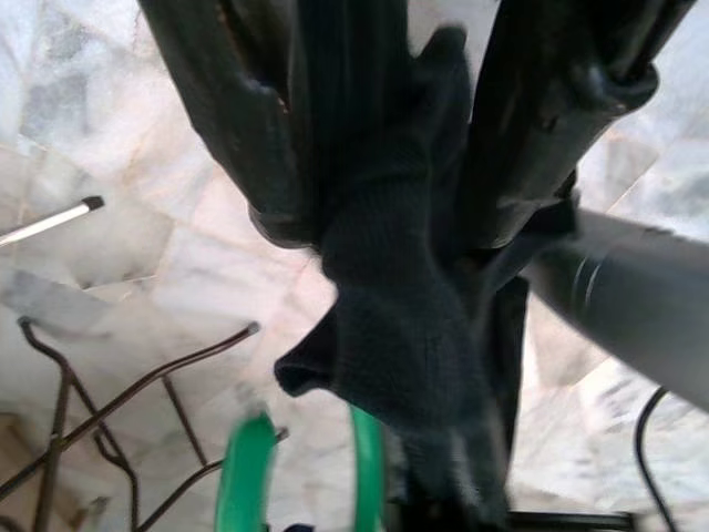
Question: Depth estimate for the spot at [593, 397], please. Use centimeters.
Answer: Around 113.3cm.

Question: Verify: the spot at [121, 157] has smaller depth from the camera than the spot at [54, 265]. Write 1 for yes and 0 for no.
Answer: 1

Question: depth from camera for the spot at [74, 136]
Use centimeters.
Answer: Estimated at 84.5cm.

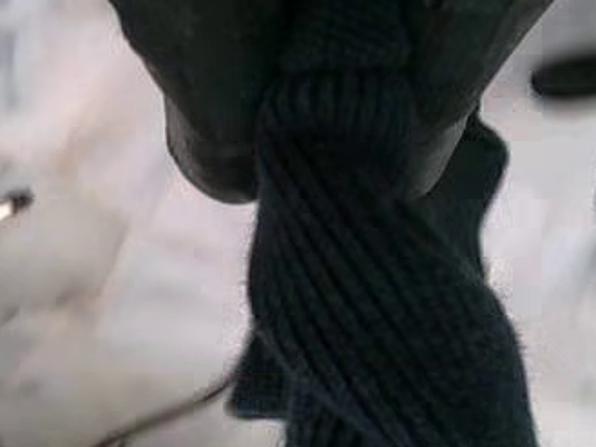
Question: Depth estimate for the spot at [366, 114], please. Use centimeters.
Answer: Around 6.0cm.

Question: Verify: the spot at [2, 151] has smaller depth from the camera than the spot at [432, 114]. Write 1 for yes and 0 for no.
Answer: 0

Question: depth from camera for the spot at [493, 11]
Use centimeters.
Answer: Estimated at 6.4cm.

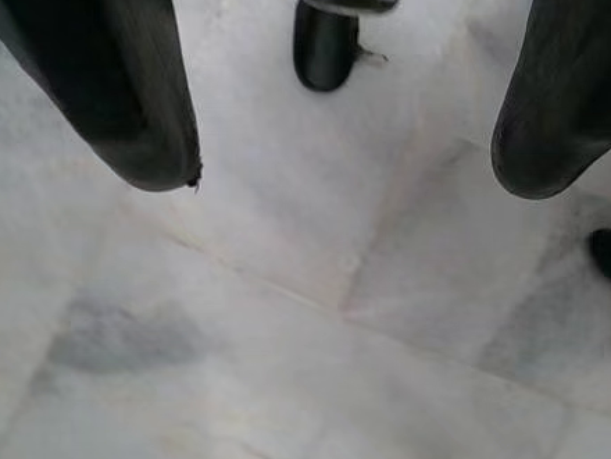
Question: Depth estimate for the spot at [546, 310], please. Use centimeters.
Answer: Around 66.5cm.

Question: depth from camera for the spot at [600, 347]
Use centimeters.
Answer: Estimated at 67.2cm.

